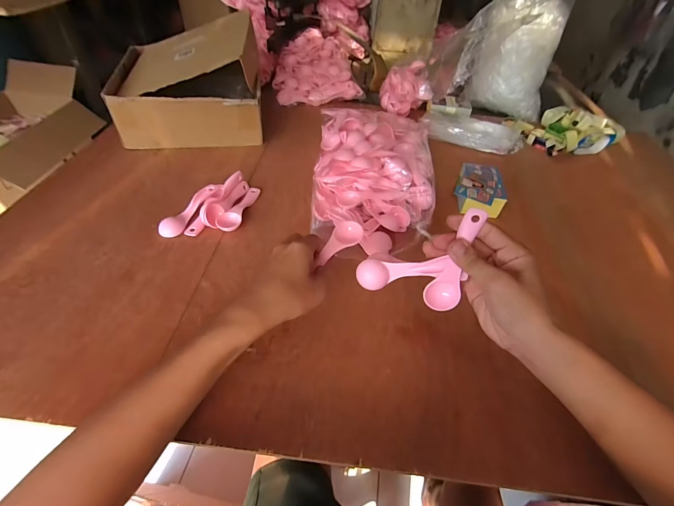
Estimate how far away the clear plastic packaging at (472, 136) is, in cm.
72.4
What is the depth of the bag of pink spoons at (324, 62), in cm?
87.5
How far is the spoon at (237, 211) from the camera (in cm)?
51.0
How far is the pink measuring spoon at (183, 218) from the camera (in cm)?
49.3
